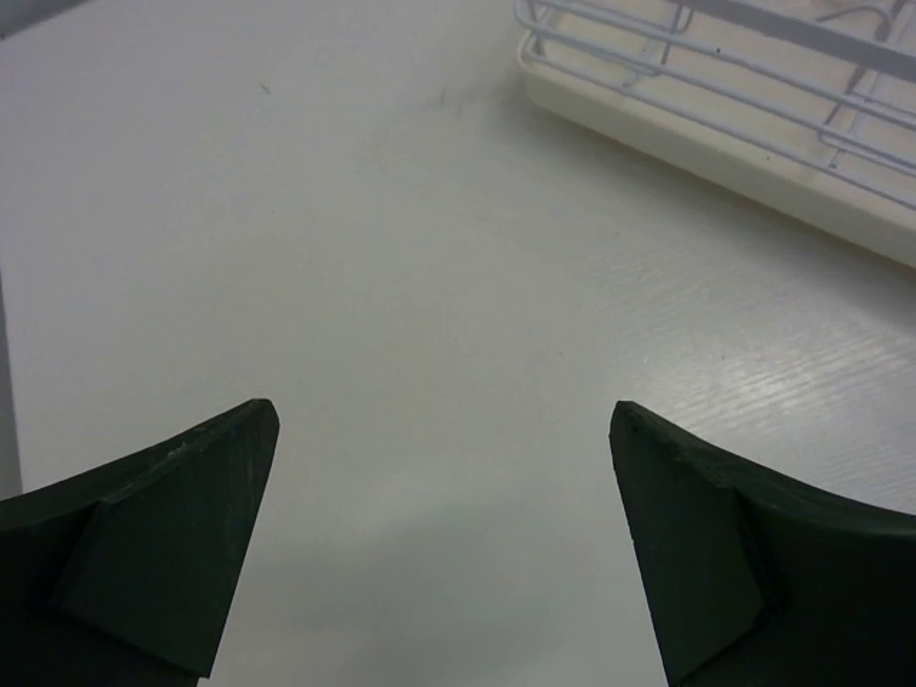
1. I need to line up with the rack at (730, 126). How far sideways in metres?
0.14 m right to line up with the rack at (730, 126).
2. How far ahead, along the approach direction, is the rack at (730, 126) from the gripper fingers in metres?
The rack at (730, 126): 0.19 m.
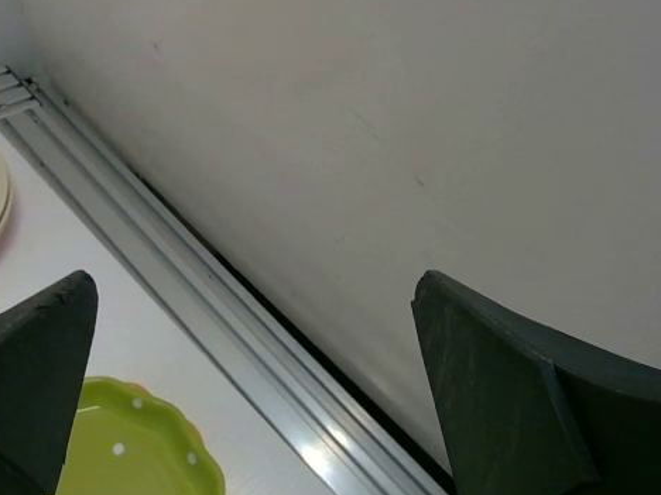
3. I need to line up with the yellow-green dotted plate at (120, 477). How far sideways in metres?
0.08 m left to line up with the yellow-green dotted plate.
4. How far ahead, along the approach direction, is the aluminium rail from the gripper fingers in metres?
The aluminium rail: 0.16 m.
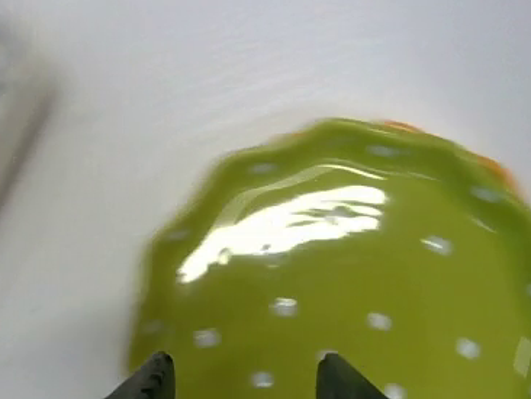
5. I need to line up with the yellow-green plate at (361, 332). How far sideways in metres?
0.05 m right to line up with the yellow-green plate at (361, 332).
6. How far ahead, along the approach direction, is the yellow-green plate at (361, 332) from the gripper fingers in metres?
The yellow-green plate at (361, 332): 0.07 m.
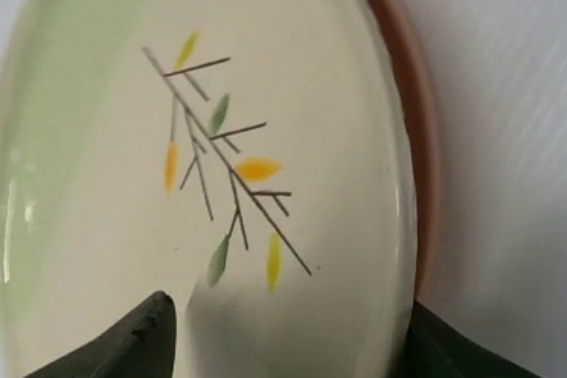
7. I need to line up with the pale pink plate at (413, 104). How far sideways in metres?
0.04 m right to line up with the pale pink plate at (413, 104).
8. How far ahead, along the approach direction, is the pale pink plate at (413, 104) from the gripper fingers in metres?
The pale pink plate at (413, 104): 0.04 m.
